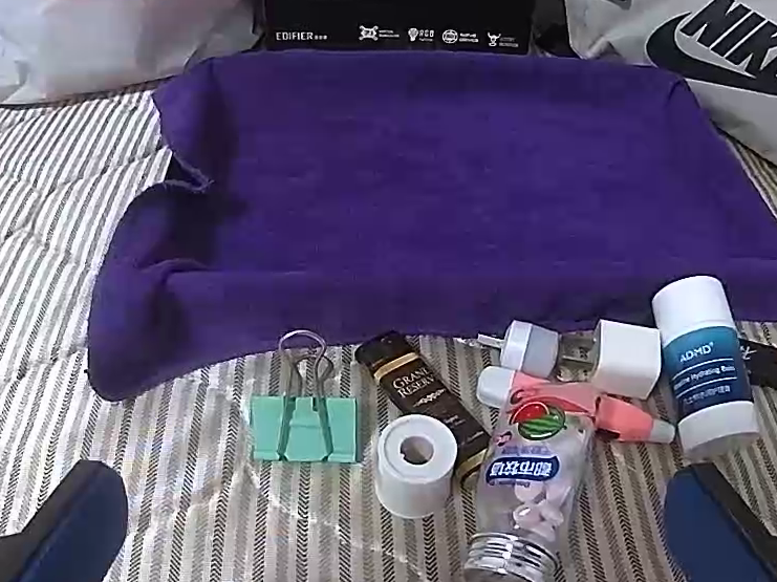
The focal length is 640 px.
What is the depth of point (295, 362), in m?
0.284
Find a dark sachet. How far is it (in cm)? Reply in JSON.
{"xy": [412, 388], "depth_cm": 26.6}
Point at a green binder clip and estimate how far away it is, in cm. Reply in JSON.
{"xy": [303, 425], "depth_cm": 24.8}
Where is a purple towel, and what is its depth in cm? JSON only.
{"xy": [458, 194], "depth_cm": 36.2}
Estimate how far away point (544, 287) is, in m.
0.277
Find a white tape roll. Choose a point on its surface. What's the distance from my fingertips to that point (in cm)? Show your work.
Where the fingertips would meet: pixel (395, 449), depth: about 13.1 cm
White tape roll: pixel (412, 464), depth: about 22.1 cm
Ahead = object depth - fingertip depth = 22.1 - 13.1 = 9.0 cm
Right of the fingertips: about 0.6 cm
Down from the fingertips: about 3.0 cm
Straight-line distance = sqrt(ahead^2 + right^2 + down^2) = sqrt(9.0^2 + 0.6^2 + 3.0^2) = 9.5 cm
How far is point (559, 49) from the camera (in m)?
0.511
